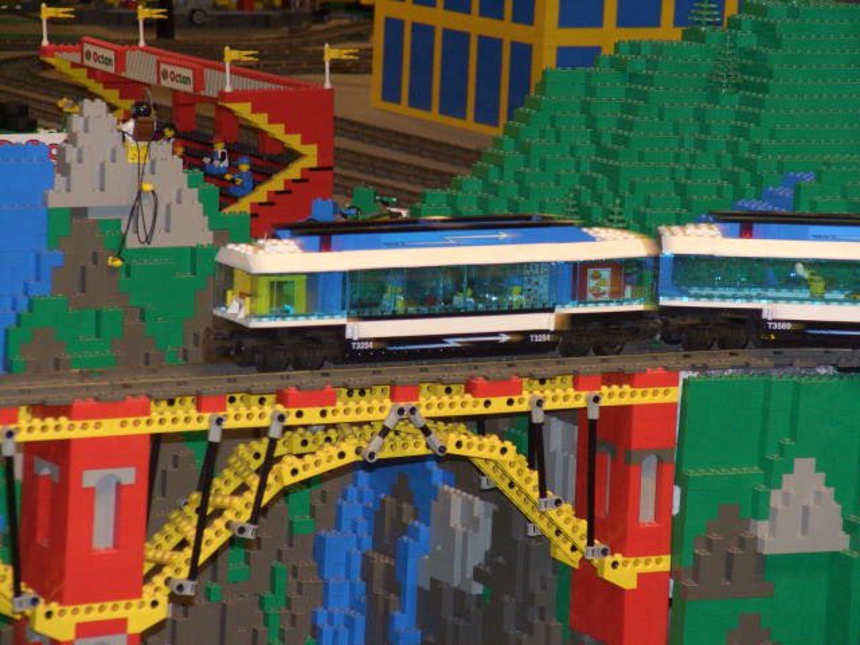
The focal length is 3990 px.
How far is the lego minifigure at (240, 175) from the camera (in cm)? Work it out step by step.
Endpoints: (246, 156), (236, 198)
True span: about 3.8 cm
Span in the image = sqrt((246 - 236)^2 + (198 - 156)^2) = 43 px
Depth = focal length * true span / span in the image = 3990 * 3.8 / 43 = 352.6 cm
